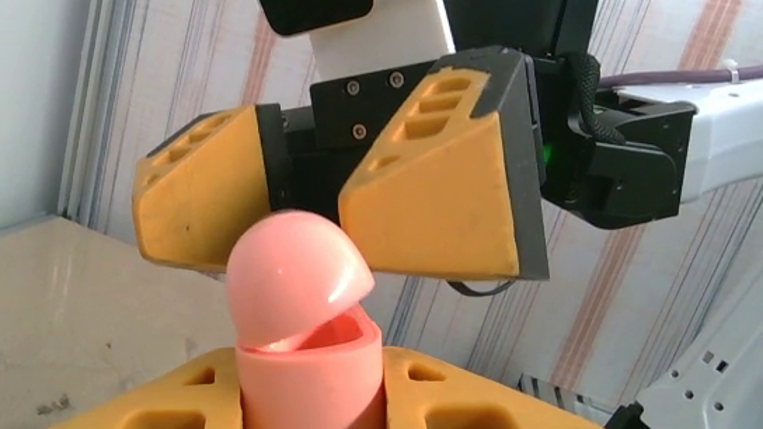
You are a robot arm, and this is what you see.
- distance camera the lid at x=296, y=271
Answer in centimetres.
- 7.5 centimetres
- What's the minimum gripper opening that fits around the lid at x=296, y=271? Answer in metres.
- 0.020 metres
